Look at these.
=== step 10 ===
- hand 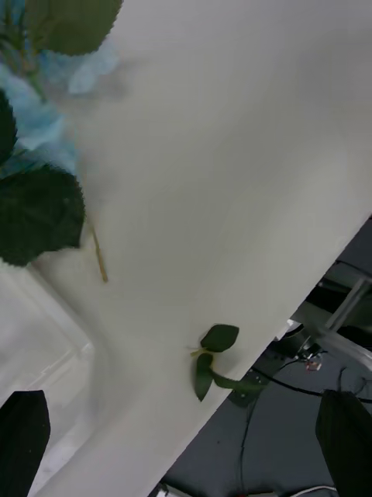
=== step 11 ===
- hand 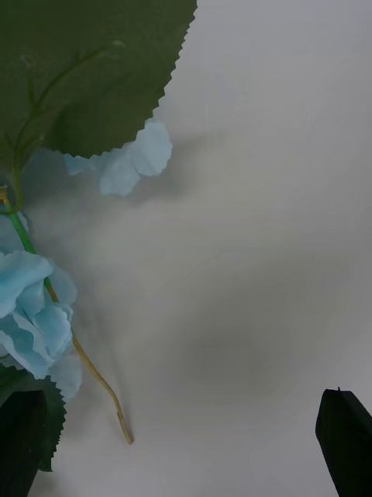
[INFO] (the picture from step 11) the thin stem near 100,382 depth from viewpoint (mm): 230
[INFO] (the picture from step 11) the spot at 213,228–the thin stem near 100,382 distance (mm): 144
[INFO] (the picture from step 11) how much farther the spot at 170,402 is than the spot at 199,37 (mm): 37
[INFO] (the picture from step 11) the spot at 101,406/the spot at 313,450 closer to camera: spot at 101,406
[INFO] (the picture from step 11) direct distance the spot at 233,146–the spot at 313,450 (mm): 287
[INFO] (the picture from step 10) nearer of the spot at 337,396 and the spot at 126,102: spot at 337,396
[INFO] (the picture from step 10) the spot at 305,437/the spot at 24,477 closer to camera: spot at 24,477
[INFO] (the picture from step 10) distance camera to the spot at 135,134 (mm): 342
